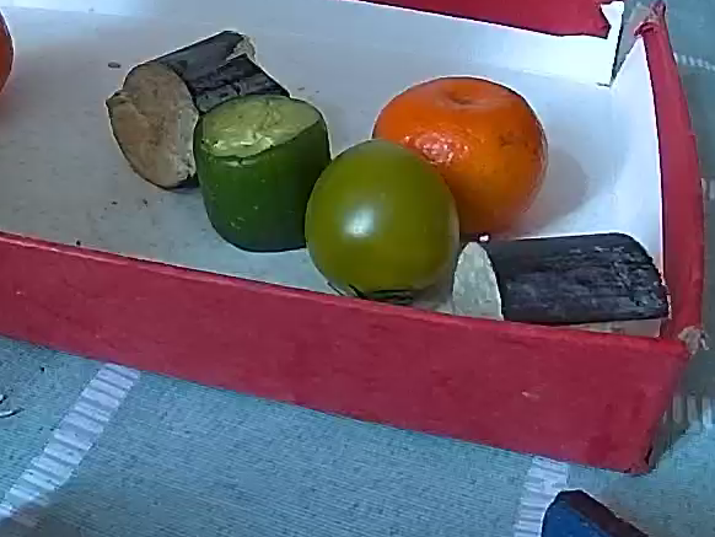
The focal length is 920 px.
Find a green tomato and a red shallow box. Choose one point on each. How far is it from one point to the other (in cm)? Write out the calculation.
Green tomato: pixel (381, 227), depth ≈ 19.4 cm
Red shallow box: pixel (162, 305), depth ≈ 17.1 cm
Gap in the image plane ≈ 4.6 cm
Depth gap = 19.4 - 17.1 = 2.3 cm
Total distance = sqrt(gap in the image plane^2 + depth gap^2) = sqrt(4.6^2 + 2.3^2) = 5.1 cm
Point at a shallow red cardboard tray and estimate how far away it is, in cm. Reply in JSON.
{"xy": [531, 388], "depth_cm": 16.1}
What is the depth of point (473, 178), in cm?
21.2
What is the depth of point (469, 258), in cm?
17.5
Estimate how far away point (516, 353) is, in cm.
15.5
